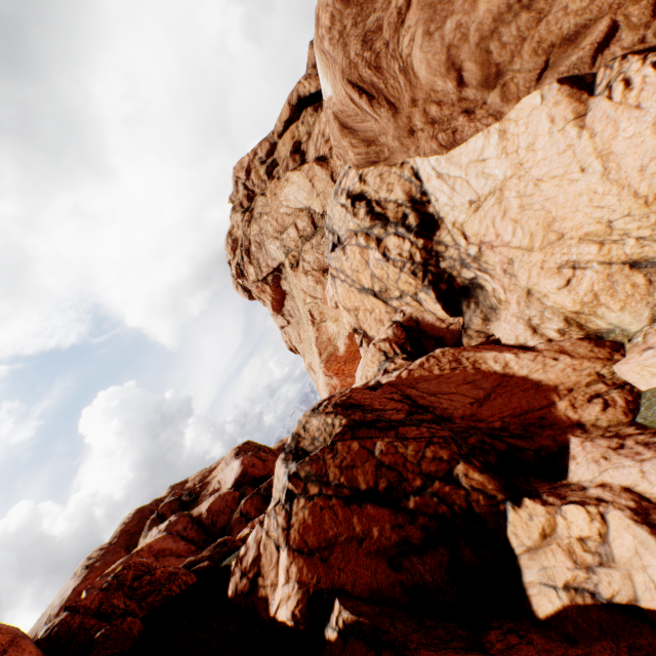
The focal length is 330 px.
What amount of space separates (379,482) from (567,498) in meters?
3.45

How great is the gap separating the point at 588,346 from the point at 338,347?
20045 millimetres

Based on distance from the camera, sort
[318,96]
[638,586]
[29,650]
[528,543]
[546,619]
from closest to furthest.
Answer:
[638,586]
[546,619]
[528,543]
[29,650]
[318,96]

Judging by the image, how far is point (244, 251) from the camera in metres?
35.2

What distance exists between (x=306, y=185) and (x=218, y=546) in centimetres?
2608

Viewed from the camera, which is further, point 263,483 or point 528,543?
point 263,483

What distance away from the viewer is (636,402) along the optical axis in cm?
646

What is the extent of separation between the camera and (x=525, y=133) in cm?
966

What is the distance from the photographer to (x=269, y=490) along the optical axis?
43.2 m

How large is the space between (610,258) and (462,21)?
762cm

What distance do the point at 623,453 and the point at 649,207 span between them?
5343 millimetres

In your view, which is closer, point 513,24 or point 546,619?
point 546,619

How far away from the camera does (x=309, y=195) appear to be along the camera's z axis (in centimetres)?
2803

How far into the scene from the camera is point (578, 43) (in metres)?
8.09

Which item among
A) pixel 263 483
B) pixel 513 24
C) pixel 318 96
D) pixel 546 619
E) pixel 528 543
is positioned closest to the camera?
pixel 546 619

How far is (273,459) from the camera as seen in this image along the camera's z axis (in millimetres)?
54125

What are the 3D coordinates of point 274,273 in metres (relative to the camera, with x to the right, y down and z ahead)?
(-5.54, -5.65, 33.78)

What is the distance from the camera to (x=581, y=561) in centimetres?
495

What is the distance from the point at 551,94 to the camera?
8891 mm

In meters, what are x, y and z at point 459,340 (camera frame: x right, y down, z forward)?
(4.91, 0.48, 12.22)

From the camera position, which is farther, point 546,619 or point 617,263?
point 617,263

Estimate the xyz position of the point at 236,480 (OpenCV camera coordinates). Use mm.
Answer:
(-13294, 22057, 47531)

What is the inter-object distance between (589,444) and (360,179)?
1329 centimetres
